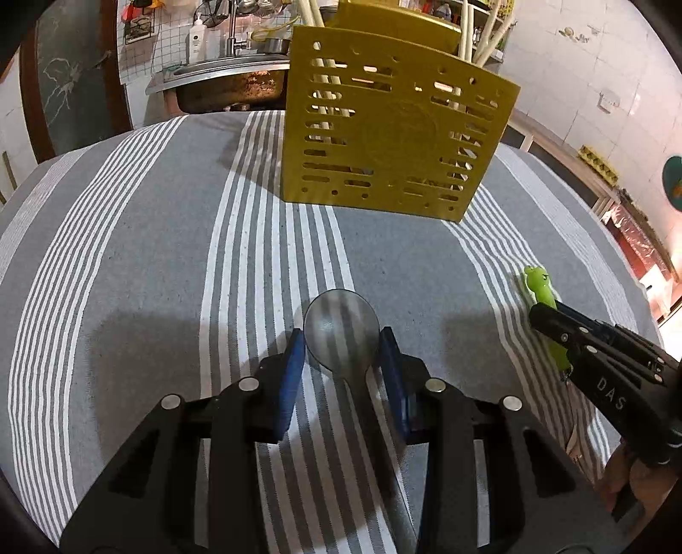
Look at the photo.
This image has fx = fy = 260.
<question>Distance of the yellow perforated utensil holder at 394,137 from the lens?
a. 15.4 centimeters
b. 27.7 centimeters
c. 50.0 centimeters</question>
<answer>a</answer>
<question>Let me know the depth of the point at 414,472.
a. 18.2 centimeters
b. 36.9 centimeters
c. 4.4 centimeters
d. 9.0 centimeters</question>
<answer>d</answer>
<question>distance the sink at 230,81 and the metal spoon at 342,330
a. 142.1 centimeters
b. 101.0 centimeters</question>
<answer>b</answer>
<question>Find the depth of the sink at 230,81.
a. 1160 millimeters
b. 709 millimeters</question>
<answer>b</answer>
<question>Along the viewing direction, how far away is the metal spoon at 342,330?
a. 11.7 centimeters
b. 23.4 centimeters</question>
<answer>a</answer>
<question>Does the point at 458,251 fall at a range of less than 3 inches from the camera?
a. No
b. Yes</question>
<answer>a</answer>
